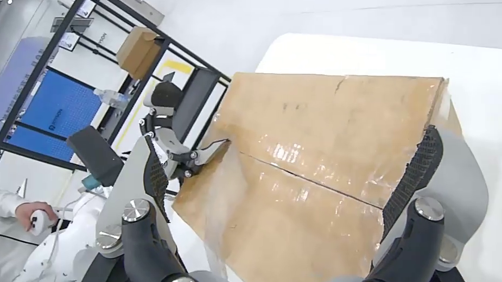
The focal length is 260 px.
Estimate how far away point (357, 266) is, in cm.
20.5
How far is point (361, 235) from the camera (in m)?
0.21
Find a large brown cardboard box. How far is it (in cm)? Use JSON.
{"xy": [290, 207], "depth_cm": 26.8}
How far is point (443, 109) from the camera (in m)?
0.22
